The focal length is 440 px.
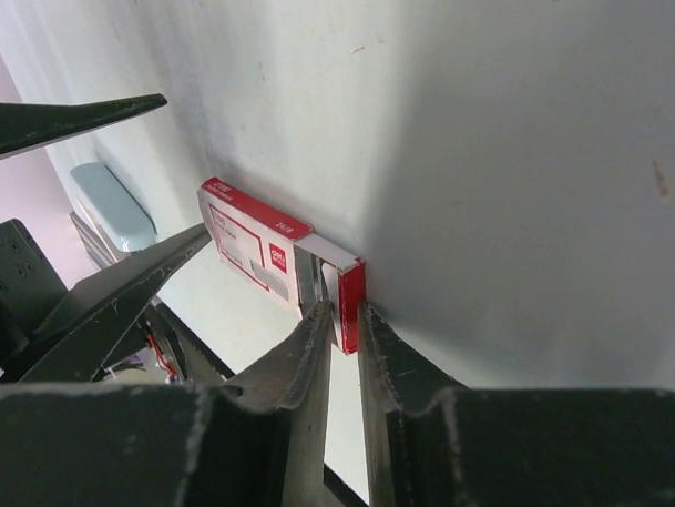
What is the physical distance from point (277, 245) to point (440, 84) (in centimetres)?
8.6

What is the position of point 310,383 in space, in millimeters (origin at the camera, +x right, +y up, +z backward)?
(-5, -24, -80)

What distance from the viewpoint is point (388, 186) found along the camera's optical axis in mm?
115

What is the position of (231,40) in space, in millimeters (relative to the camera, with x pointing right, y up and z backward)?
(-36, 72, -146)

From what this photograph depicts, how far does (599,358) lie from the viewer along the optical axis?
8.6 centimetres

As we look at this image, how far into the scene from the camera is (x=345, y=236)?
14.0 centimetres

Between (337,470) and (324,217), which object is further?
(337,470)

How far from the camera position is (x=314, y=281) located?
5.93 inches

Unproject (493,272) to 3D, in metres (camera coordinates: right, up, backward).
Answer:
(0.036, -0.004, -0.099)

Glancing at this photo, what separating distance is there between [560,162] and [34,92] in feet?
2.030

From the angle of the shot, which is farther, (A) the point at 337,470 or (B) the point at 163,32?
(A) the point at 337,470

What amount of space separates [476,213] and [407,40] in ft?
0.131

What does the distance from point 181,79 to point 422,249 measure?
0.464 feet

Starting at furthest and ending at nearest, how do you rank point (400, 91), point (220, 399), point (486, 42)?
point (400, 91), point (486, 42), point (220, 399)

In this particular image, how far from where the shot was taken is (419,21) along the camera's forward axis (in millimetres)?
87

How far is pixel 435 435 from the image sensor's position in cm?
3.8

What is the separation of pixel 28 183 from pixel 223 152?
2.081ft

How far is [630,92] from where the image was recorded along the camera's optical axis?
0.209 ft

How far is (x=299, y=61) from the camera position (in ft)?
0.401

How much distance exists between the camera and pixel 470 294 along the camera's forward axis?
10.7cm

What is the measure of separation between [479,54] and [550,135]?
2.0cm

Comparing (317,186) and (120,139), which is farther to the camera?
(120,139)

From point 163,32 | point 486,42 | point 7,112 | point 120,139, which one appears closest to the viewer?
point 486,42
